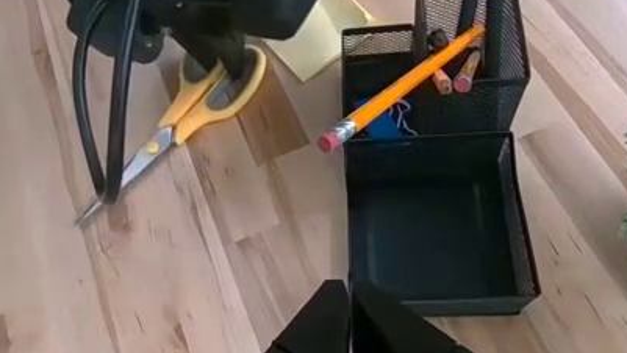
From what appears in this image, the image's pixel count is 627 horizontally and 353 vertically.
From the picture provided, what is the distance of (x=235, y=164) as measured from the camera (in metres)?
0.377

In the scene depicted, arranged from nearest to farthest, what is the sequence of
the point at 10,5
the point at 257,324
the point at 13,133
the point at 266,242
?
1. the point at 257,324
2. the point at 266,242
3. the point at 13,133
4. the point at 10,5

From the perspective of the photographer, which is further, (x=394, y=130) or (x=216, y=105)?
(x=216, y=105)

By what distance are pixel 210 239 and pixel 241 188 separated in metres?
0.044

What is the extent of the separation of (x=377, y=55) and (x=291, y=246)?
15.6 cm

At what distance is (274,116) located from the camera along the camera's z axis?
1.286 feet

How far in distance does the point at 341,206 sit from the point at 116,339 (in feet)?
0.575

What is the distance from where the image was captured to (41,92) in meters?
0.430

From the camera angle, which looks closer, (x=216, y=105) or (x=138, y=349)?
(x=138, y=349)

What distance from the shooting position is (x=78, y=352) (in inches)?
12.83

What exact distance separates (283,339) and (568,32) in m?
0.401

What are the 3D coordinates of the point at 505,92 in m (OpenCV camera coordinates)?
(0.104, -0.045, 0.281)

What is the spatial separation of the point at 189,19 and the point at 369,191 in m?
0.160

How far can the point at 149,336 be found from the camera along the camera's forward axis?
0.326 meters

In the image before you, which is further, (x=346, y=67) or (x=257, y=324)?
(x=346, y=67)

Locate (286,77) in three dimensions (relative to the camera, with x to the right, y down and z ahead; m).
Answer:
(-0.021, -0.078, 0.407)

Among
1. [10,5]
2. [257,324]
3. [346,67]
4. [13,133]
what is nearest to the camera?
[257,324]

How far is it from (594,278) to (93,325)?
1.068 ft

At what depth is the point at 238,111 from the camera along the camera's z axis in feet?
1.305

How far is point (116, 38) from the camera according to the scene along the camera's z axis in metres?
0.304

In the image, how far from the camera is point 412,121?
367 mm

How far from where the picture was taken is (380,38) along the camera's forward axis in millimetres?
379

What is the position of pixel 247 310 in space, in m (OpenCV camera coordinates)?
(-0.043, 0.087, 0.327)
